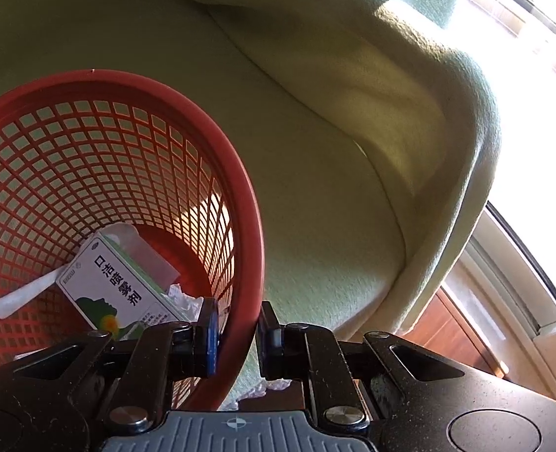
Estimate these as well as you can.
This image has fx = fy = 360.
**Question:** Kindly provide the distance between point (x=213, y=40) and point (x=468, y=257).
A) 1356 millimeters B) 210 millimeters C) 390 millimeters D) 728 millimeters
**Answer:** D)

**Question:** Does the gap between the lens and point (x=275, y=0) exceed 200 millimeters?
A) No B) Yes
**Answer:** B)

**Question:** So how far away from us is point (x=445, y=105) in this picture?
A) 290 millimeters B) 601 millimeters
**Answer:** A)

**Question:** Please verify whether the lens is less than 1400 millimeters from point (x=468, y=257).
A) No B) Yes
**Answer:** B)

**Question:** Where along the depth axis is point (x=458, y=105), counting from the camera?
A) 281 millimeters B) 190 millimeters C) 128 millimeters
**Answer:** A)

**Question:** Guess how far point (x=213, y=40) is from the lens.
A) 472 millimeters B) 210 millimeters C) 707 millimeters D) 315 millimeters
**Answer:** A)

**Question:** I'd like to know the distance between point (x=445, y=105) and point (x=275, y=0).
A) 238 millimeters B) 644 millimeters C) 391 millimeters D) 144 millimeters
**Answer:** A)

